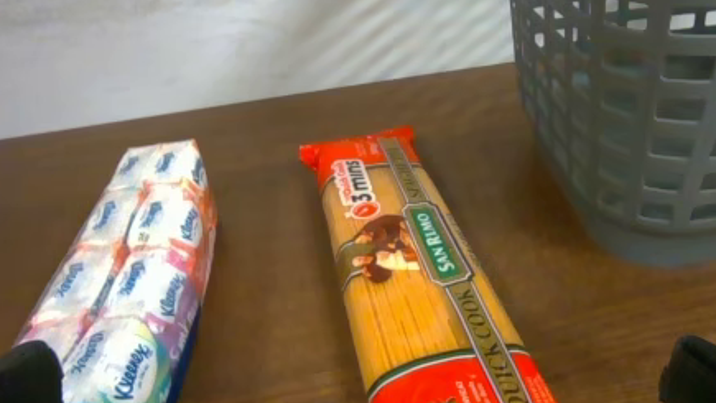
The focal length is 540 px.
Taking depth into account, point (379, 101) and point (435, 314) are 34.0 cm apart.
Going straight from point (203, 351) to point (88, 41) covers 40.2 cm.
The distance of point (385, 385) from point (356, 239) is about 10.8 cm.
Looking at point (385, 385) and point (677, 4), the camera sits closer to point (677, 4).
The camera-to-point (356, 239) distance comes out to 34.4 cm.
